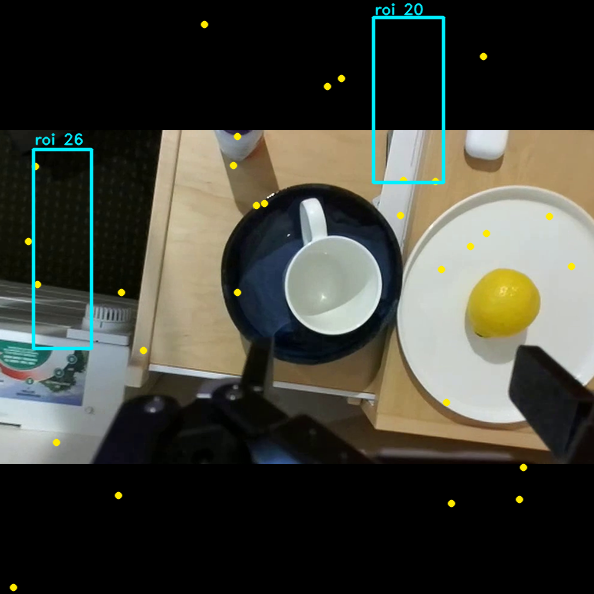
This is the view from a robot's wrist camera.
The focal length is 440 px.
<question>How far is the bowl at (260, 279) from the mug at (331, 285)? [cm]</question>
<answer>8.4 cm</answer>
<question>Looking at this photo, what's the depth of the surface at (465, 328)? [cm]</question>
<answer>48.4 cm</answer>
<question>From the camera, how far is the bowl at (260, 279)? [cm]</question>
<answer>50.2 cm</answer>
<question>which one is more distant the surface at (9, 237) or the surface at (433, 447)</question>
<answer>the surface at (9, 237)</answer>
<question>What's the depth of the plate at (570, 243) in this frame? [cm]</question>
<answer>48.3 cm</answer>
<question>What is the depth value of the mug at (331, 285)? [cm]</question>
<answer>47.3 cm</answer>
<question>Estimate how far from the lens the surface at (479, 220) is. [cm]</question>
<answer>47.4 cm</answer>
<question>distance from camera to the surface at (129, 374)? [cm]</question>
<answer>50.3 cm</answer>
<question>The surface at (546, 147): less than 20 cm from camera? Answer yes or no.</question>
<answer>no</answer>
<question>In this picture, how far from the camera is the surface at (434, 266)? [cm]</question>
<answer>47.6 cm</answer>
